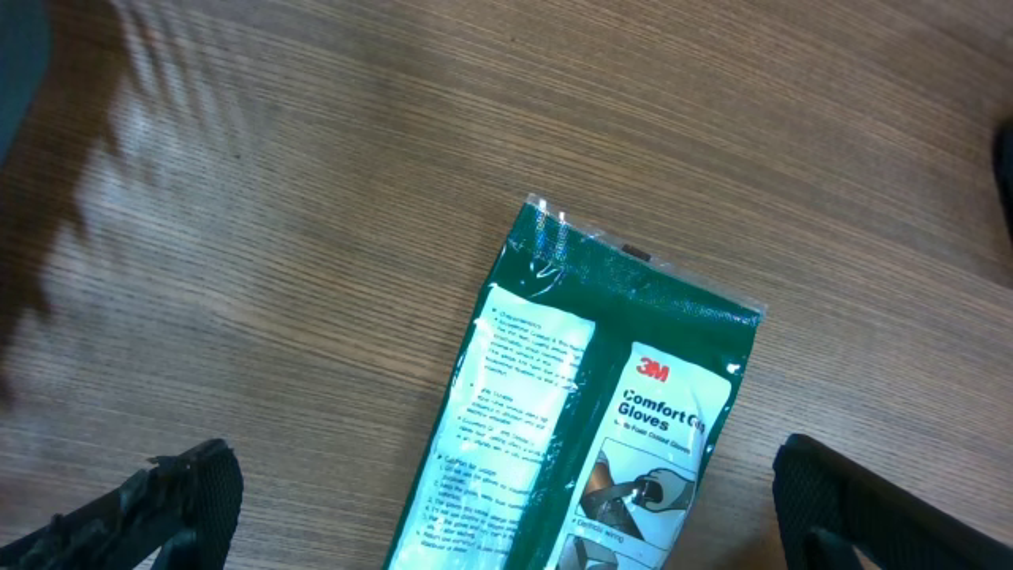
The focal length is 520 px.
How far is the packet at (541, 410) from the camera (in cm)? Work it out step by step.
Real span: about 13.0 cm
Endpoints: (451, 378), (704, 469)
Apparent span = sqrt((704 - 451)^2 + (469 - 378)^2) = 269 px
Depth = focal length * real span / apparent span = 520 * 13.0 / 269 = 25.1 cm
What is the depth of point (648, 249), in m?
0.262
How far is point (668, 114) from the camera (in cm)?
26.9
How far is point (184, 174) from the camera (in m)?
0.220
